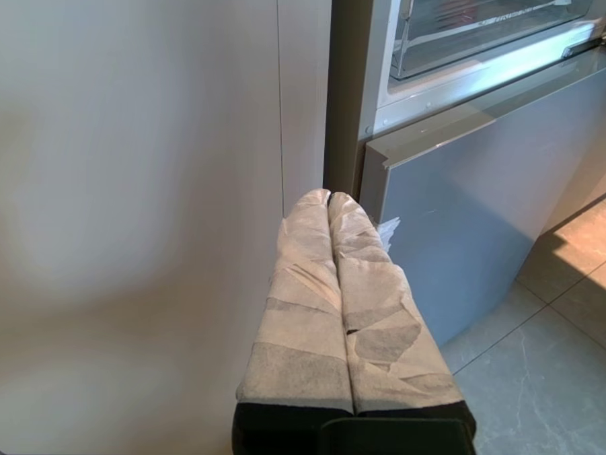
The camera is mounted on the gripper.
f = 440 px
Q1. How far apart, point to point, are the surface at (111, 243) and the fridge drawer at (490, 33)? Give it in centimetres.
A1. ~62.6cm

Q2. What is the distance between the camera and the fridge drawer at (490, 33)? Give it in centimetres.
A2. Its depth is about 68.9cm.

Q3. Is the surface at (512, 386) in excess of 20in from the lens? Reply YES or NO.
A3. YES

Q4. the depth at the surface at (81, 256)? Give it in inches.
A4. Roughly 18.3in.

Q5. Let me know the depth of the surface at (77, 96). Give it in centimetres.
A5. Around 36.6cm.

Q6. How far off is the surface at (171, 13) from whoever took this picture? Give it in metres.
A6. Depth: 0.372m.

